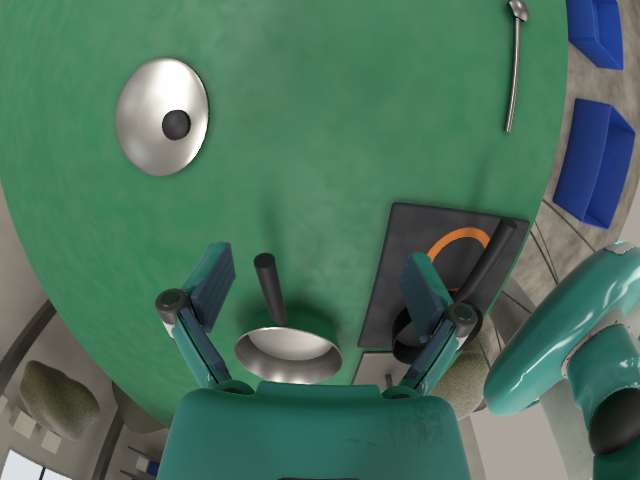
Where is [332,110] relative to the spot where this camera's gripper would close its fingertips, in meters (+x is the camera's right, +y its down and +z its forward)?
(0.014, -0.150, 0.099)

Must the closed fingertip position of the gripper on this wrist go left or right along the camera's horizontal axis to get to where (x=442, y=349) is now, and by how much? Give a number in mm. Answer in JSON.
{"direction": "right", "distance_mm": 45}

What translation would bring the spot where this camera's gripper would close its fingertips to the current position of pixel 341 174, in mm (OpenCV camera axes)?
(25, -88, 135)

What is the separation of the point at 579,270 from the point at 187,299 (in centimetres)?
50.2

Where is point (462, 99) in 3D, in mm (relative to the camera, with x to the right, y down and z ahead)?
(162, -160, 217)

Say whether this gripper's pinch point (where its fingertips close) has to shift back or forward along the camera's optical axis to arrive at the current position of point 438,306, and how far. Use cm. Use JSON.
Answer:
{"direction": "back", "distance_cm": 4.1}

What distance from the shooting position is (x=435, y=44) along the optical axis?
0.616ft

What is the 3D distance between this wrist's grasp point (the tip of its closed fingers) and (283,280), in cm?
22.5

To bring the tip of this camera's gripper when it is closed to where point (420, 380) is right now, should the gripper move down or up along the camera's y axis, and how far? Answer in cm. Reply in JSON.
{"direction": "down", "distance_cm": 3.4}

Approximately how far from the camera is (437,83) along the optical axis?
21.1 cm

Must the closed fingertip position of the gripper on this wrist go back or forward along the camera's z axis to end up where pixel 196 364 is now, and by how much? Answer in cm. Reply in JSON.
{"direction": "back", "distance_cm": 6.5}

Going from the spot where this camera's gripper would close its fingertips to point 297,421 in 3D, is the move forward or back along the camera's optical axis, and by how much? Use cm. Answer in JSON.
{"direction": "back", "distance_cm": 9.3}

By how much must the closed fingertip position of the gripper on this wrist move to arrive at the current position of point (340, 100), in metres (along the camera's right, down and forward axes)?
(0.022, -0.159, 0.093)

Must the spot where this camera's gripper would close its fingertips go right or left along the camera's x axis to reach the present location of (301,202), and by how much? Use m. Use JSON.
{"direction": "left", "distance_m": 0.021}

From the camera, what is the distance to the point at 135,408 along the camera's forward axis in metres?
1.373

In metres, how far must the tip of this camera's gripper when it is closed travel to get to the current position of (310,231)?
0.175

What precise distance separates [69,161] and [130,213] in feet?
0.555

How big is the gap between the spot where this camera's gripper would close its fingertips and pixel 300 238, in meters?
0.181

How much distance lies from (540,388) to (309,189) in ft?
1.895

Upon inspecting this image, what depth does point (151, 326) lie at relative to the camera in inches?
17.14
